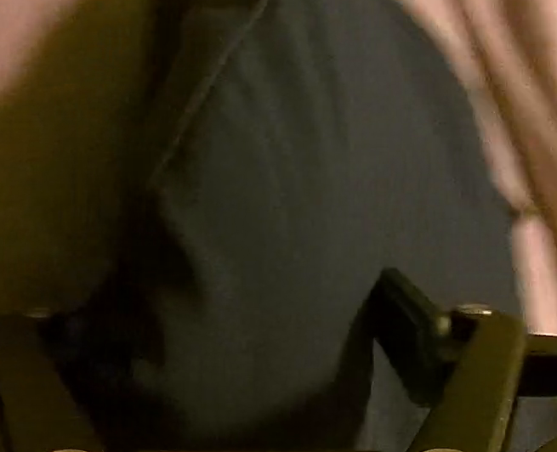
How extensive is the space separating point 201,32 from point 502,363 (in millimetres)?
103

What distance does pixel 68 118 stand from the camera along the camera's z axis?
179mm

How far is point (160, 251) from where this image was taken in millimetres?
127

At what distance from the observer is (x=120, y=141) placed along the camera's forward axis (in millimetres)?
197

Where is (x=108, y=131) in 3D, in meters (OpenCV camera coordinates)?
(-0.053, -0.029, 0.192)

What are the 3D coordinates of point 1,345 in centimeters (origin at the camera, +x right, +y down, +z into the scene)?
(-4.2, 2.0, 9.1)

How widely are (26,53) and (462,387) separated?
146 millimetres

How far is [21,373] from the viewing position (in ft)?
0.27

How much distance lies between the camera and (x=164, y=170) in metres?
0.13

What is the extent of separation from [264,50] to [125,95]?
7.0cm

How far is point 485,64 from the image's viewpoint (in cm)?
69.8

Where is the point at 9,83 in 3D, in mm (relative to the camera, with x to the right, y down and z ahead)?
(-74, -38, 161)

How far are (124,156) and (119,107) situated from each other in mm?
16

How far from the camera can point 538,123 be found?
0.72m

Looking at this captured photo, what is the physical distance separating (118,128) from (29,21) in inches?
1.77

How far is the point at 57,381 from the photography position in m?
0.08

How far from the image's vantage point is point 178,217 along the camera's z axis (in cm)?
12.7
